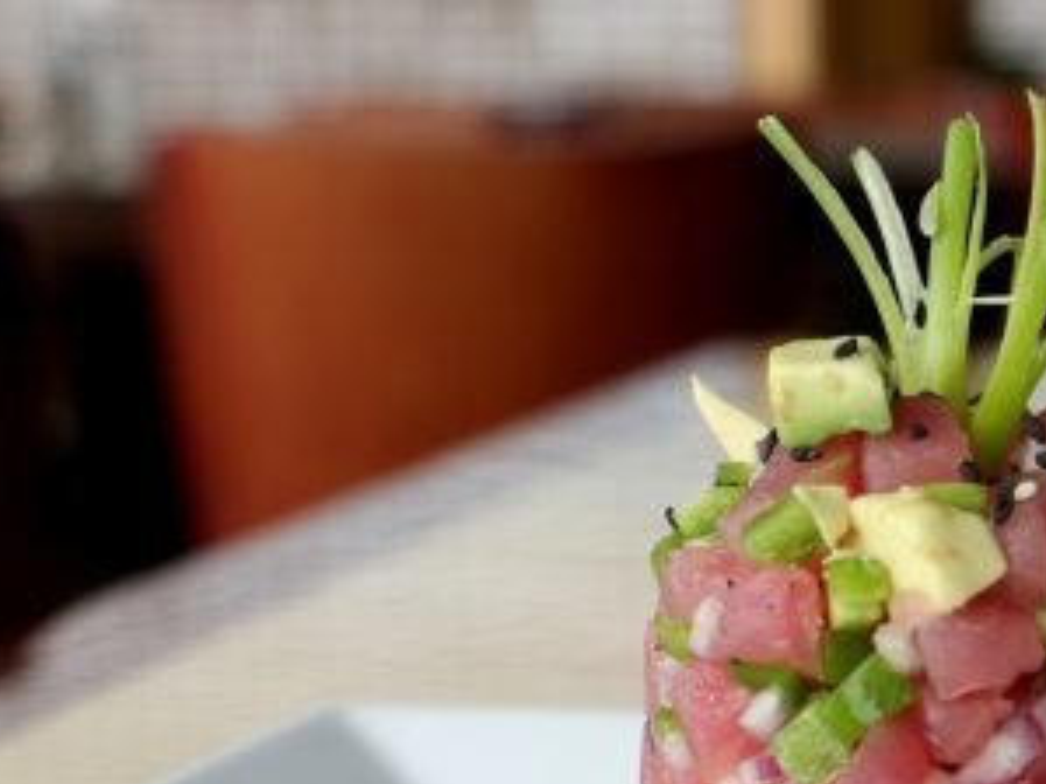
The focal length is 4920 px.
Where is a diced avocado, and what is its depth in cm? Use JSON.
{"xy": [928, 547], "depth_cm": 48.5}
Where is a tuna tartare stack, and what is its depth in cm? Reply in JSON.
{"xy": [949, 736], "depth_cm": 49.3}
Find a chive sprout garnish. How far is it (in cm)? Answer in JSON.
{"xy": [967, 264], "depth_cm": 50.1}
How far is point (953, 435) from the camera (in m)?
0.497
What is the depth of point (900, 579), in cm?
48.9
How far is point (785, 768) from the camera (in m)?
0.499
